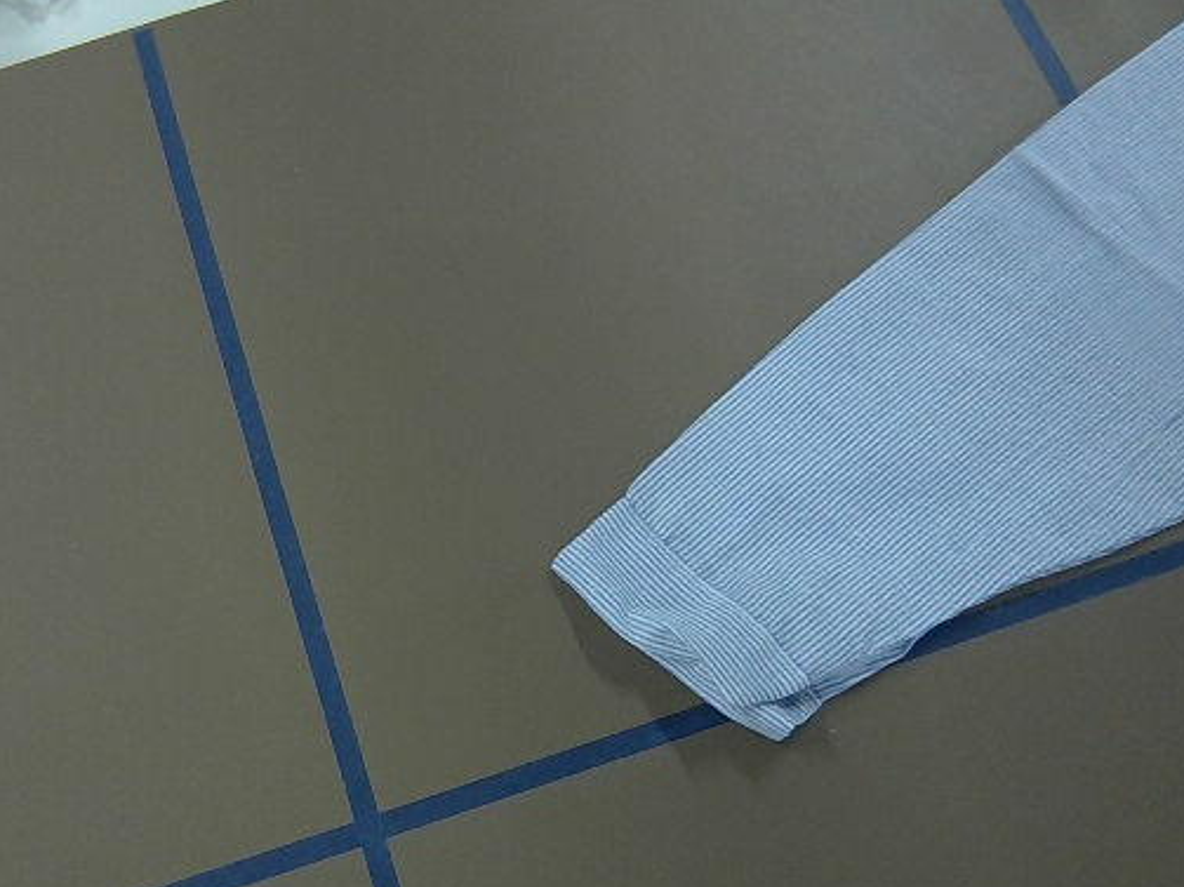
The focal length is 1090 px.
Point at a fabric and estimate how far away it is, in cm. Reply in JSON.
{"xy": [1003, 405], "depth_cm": 46.5}
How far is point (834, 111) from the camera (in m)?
0.51
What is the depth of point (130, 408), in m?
0.48
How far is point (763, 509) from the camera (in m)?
0.46
